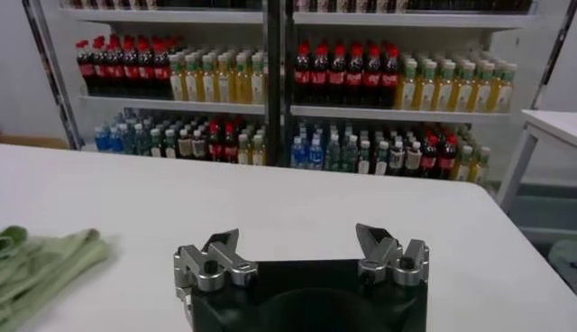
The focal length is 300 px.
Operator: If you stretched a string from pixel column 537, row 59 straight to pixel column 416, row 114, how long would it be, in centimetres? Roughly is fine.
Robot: 45 cm
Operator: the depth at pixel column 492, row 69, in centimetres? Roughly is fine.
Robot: 115 cm
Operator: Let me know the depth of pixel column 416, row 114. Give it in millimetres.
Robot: 1214 mm
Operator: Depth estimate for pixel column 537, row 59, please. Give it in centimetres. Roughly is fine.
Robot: 109 cm
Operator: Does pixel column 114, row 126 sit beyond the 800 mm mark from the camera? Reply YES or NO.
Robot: YES
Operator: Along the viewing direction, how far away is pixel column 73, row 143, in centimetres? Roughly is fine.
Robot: 139 cm
